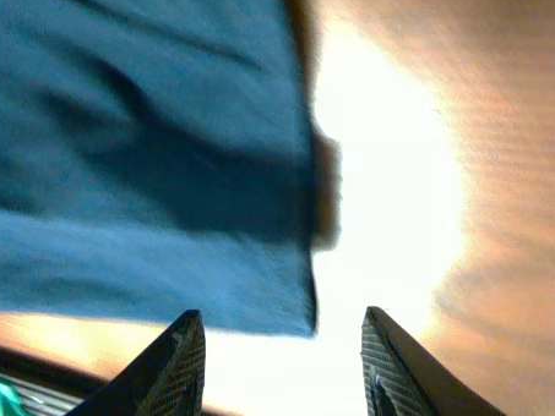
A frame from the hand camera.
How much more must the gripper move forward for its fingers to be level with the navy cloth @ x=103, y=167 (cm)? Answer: ~11.5 cm.
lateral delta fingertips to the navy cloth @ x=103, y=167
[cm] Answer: Left 9.0 cm.
